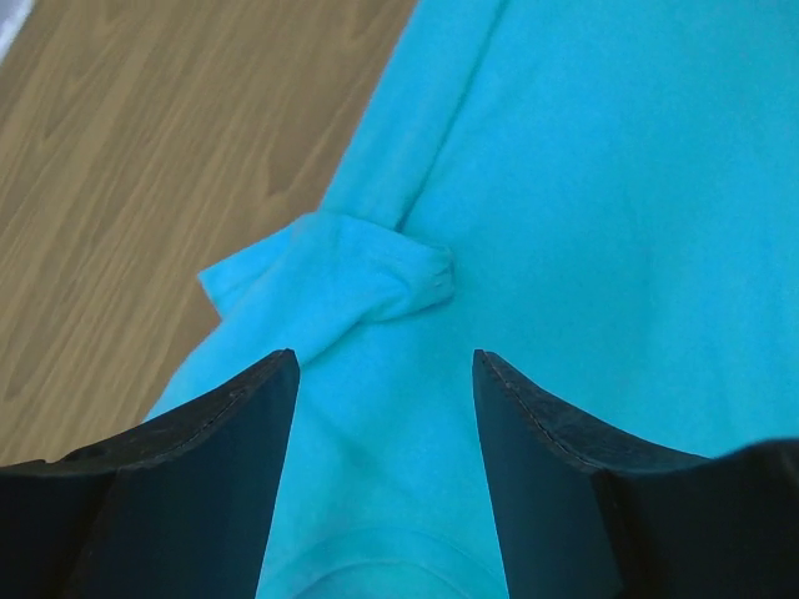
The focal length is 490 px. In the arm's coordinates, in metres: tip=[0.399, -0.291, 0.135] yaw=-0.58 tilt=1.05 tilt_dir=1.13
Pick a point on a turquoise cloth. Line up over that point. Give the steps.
Turquoise cloth: at (562, 196)
Where the gripper would land: (444, 365)
Offset right in the image ≈ 0.065 m
Offset up in the image ≈ 0.090 m
Image right, in the arm's axes = (cos(yaw), sin(yaw)) = (cos(-0.58), sin(-0.58)) = (0.836, -0.548)
Image up, in the arm's axes = (-sin(yaw), cos(yaw)) = (0.548, 0.836)
Move = offset right * image right + offset up * image up = 0.065 * (0.836, -0.548) + 0.090 * (0.548, 0.836) = (0.104, 0.040) m
New position = tip + move = (0.399, -0.291) + (0.104, 0.040) = (0.503, -0.251) m
Distance to move = sqrt(0.104^2 + 0.040^2) = 0.111 m
Lined up before the move (within 0.02 m)? 0.111 >= 0.02, so no
